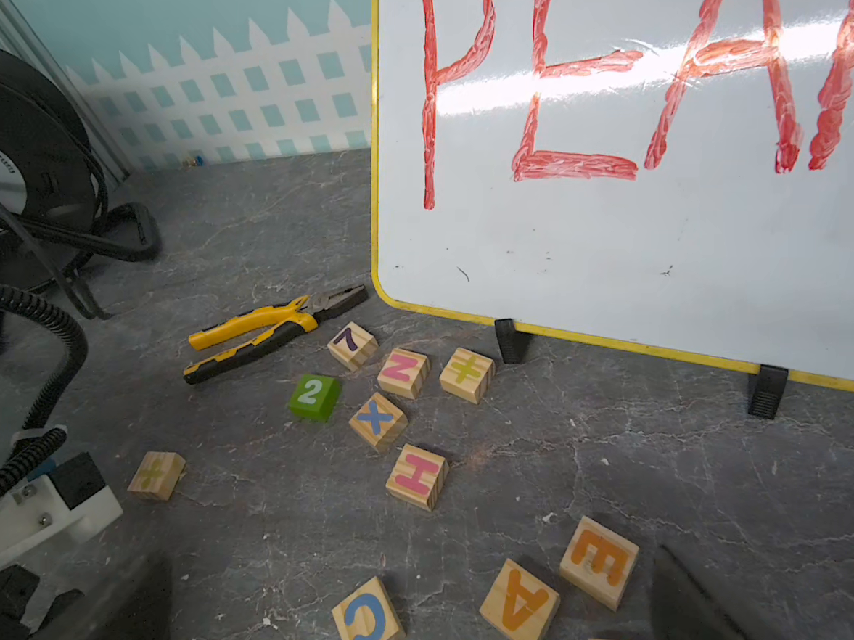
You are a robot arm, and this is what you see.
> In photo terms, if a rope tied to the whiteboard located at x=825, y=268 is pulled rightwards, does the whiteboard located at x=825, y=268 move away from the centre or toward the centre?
away from the centre
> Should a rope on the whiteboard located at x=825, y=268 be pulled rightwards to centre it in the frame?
no
